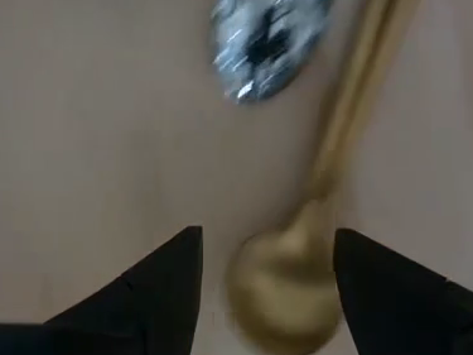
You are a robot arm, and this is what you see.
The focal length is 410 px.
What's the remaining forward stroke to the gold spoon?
Looking down the gripper's axis, the fingertips are behind the gold spoon by 0.5 inches.
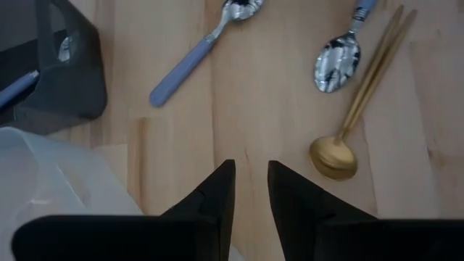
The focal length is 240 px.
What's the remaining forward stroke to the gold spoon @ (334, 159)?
Looking down the gripper's axis, the fingertips are behind the gold spoon @ (334, 159) by 2.8 inches.
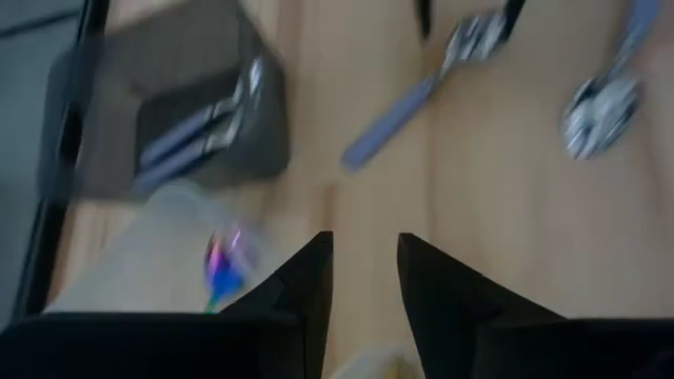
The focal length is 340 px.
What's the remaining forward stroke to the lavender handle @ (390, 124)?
Looking down the gripper's axis, the fingertips are behind the lavender handle @ (390, 124) by 6.6 inches.
